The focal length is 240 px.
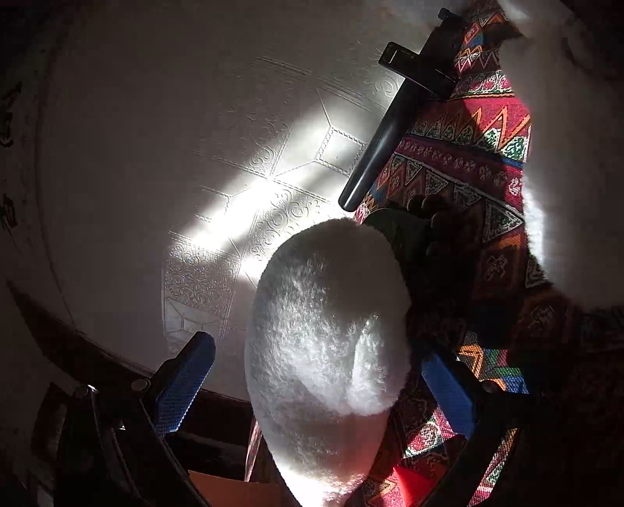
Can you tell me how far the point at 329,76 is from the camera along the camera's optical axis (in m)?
0.274

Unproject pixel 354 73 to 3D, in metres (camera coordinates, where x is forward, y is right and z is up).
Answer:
(0.267, 0.063, 0.279)

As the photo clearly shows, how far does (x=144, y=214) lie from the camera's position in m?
0.437

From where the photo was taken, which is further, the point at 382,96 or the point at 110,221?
the point at 110,221

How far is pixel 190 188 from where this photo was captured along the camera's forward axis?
404 mm

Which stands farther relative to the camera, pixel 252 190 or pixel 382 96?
pixel 252 190

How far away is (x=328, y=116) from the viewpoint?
316 millimetres

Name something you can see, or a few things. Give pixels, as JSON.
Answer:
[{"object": "patterned cloth", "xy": [460, 155]}, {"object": "orange box", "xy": [238, 491]}, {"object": "bracket", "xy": [394, 116]}]

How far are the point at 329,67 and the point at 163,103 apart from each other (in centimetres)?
29.0

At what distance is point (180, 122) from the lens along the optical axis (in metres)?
0.324

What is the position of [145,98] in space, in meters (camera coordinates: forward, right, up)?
(0.280, -0.303, 0.303)

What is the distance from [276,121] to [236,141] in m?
0.076

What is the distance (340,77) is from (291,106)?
0.290 feet

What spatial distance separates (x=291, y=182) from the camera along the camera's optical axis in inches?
15.19

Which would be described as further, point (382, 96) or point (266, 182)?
point (266, 182)

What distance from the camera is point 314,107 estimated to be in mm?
308

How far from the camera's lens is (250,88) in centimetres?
29.6

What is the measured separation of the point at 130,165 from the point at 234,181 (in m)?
0.248
